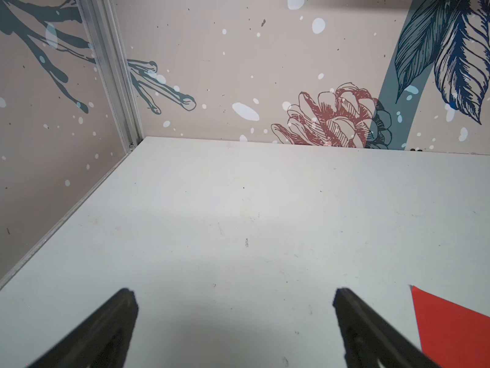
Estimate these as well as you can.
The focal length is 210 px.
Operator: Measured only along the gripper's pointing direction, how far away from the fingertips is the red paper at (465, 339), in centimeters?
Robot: 3.5
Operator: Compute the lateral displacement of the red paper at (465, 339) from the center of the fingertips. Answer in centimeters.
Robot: right: 19.3
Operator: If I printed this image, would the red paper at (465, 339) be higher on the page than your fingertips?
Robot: no
